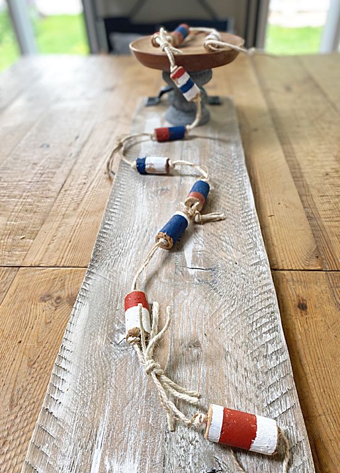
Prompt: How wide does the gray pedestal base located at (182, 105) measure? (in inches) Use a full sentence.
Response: For the gray pedestal base located at (182, 105), the width is 3 in.

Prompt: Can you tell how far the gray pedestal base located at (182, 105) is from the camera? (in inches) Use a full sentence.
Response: From the lens, the gray pedestal base located at (182, 105) is about 29 in away.

